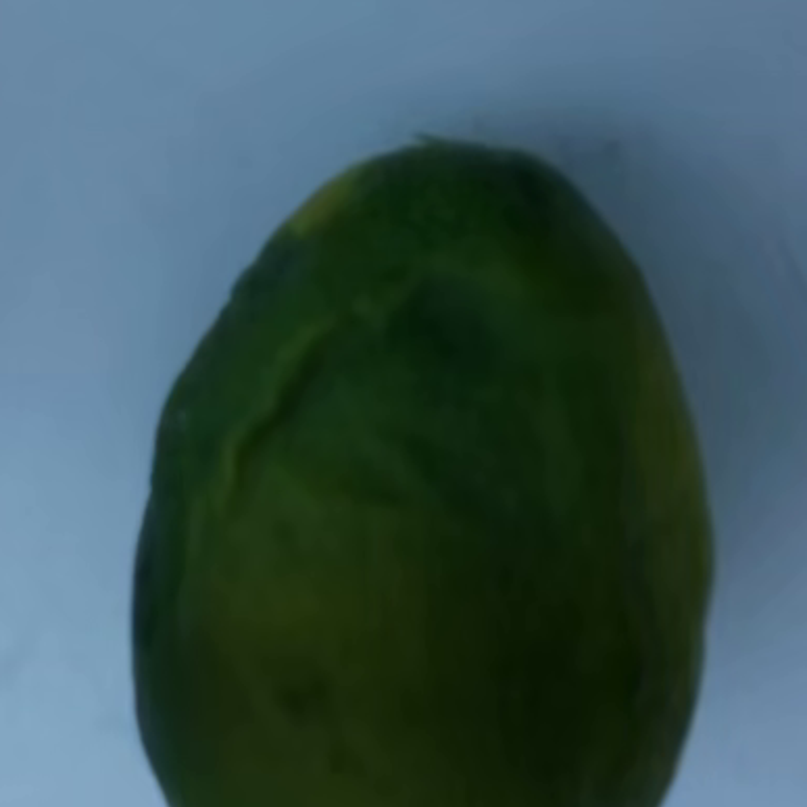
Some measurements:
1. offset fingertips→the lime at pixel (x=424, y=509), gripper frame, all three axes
0.3 cm right, 1.5 cm up, 0.5 cm forward
